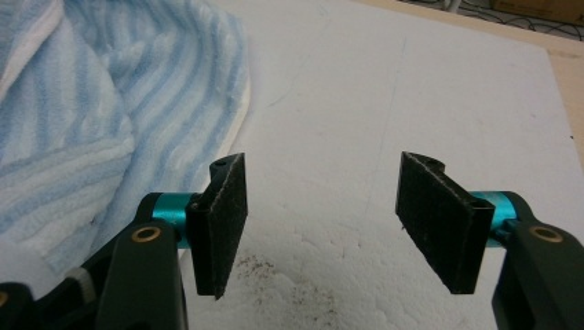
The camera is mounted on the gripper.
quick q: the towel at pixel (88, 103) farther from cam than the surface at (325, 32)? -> no
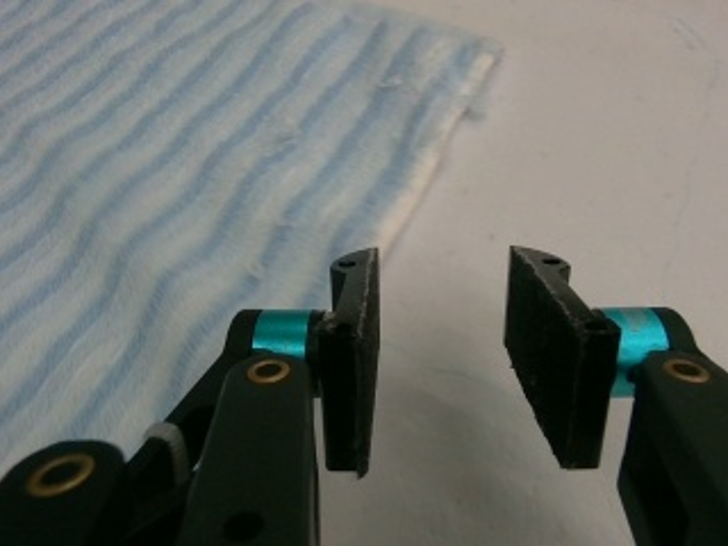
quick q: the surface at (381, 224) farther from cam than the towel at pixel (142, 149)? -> no
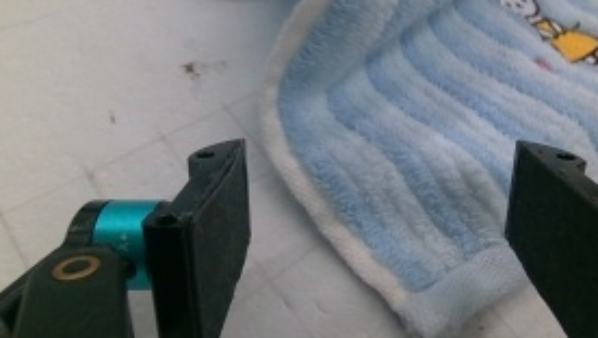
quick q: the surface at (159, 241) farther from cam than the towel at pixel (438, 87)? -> no
